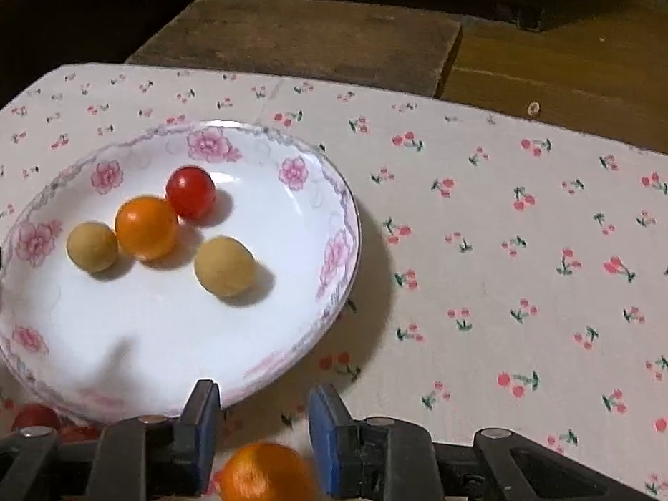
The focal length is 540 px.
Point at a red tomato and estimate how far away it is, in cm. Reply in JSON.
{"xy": [191, 192], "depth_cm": 27.7}
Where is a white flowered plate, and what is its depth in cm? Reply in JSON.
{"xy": [119, 343], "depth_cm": 25.0}
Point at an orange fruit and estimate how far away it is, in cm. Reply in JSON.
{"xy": [266, 482], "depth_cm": 17.9}
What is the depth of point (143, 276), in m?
0.272
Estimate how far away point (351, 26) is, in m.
0.433
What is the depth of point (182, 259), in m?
0.276
